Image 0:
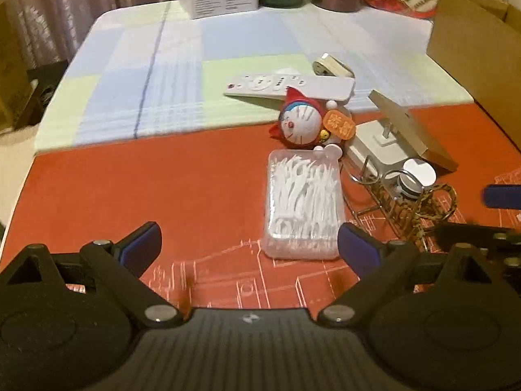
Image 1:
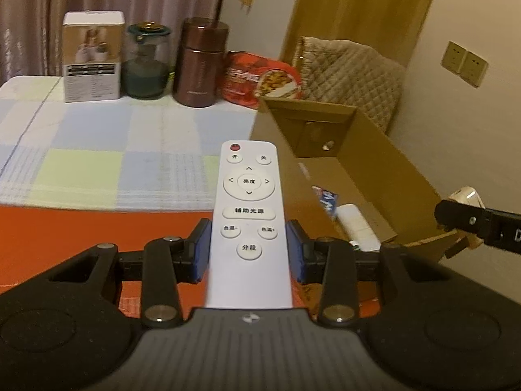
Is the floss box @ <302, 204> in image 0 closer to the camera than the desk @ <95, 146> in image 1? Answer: Yes.
